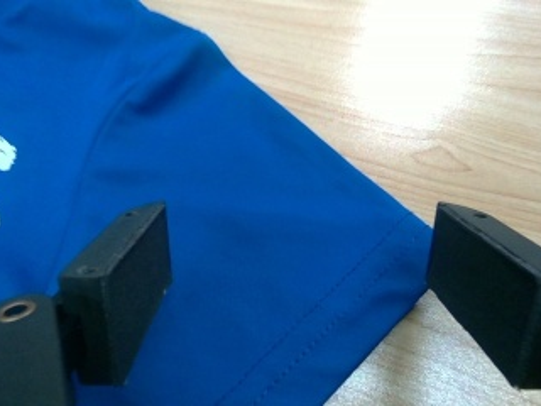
Where along the depth axis is the sleeve hem @ column 349, row 279, counting from the camera (centimetres)? Round it. 11 cm
Quick one: the point at column 141, row 376 nearer the lens than the point at column 9, row 163? Yep
In this picture, how far from the camera is the point at column 278, row 318 (centimetres)? Round it. 10 cm
Not the pixel distance, the real one: how far is the sleeve hem @ column 349, row 279 from the point at column 141, row 376 (centimetres)? Round it. 6 cm
What is the true 3D distance from the point at column 453, row 320 to the point at column 420, row 327 (centimetres)? Round it. 1 cm
camera to the point at column 158, row 359 distance pls
Use centimetres. Round it. 10 cm
I'm wondering how far the point at column 9, row 163 is from the point at column 158, row 359. Use centimetres. Round it. 9 cm
